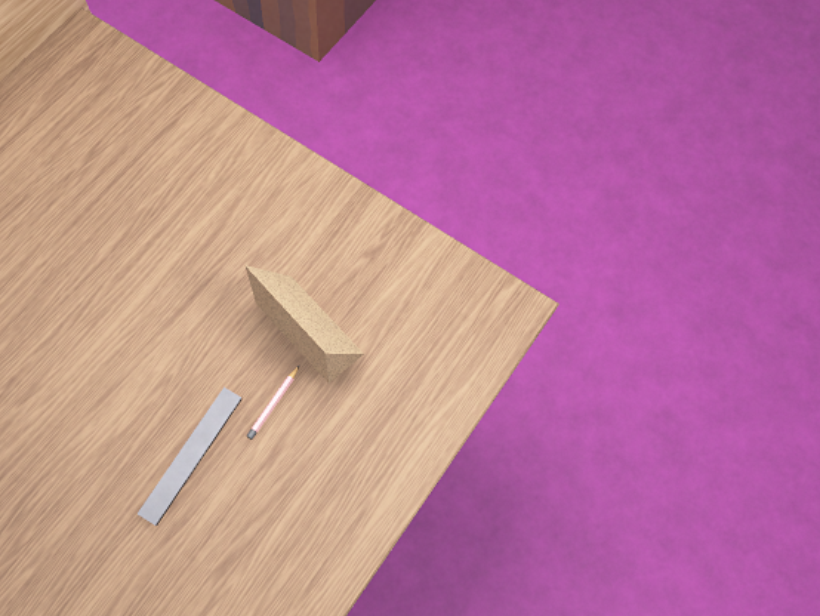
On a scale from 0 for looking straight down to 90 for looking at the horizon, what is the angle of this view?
about 24 deg
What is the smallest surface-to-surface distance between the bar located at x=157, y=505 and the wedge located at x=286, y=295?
about 8.5 centimeters
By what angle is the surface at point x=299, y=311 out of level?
about 61 deg
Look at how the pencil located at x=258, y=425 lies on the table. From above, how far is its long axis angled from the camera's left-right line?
about 59 deg
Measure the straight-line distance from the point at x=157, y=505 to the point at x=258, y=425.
about 13.4 centimeters
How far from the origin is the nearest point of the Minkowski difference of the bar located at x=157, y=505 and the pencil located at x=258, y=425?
about 2.8 centimeters
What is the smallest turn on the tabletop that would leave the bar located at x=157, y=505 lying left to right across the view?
about 61 deg
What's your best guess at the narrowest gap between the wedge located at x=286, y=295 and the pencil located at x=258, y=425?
about 1.1 centimeters
